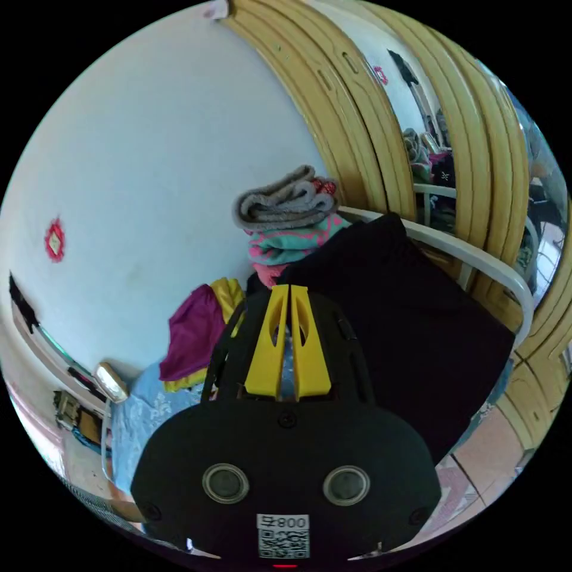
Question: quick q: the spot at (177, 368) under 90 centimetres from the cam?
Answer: yep

